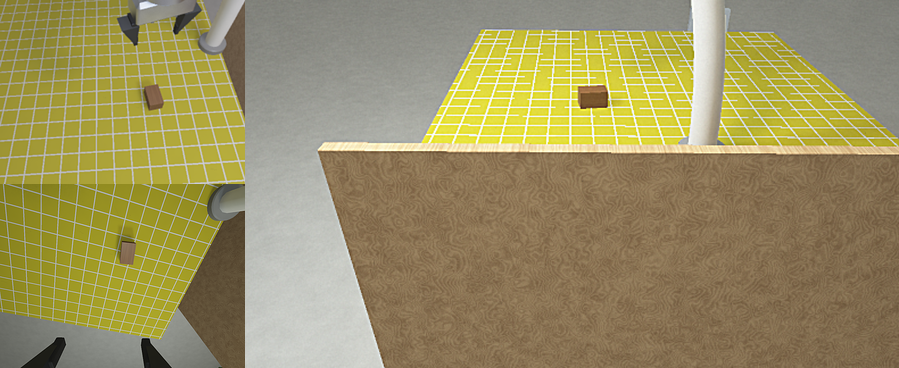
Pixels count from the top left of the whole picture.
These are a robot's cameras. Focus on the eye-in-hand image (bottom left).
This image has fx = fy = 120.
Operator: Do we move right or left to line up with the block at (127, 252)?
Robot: right
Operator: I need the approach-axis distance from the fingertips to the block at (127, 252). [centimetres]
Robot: around 26.6 centimetres
